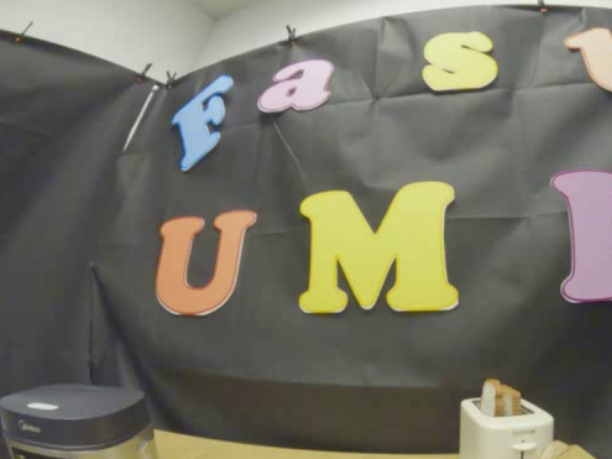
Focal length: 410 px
Estimate depth: the point at 113,188. I need it in mm. No need to be exact. Digits only. 1357
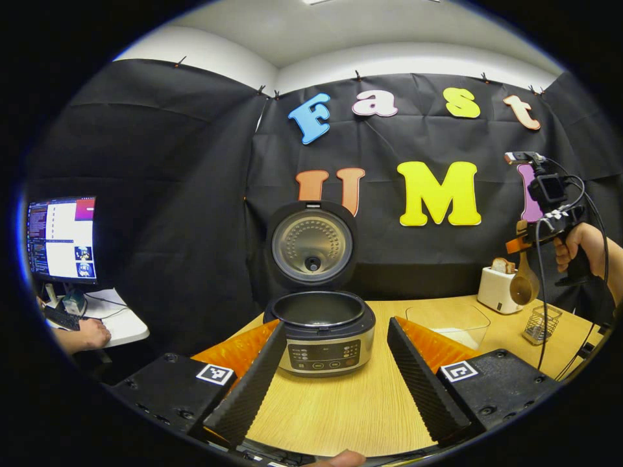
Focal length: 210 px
Estimate depth: the point at 188,230. I need it in mm. No need to be exact. Digits only. 777
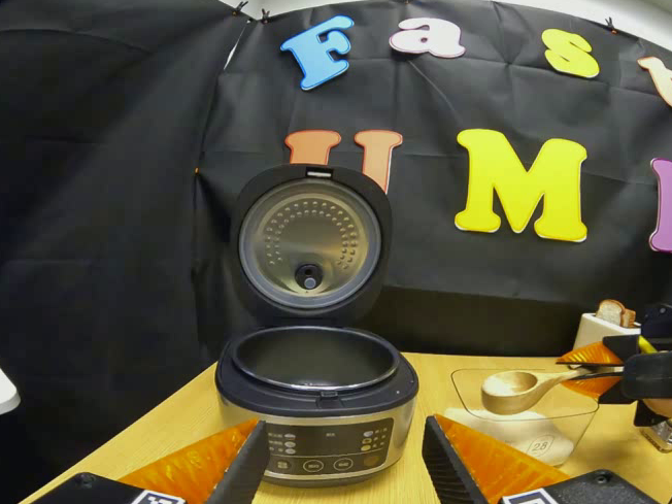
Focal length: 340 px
Estimate depth: the toaster at 600,327. I need it in mm. No need to be exact. Digits only. 489
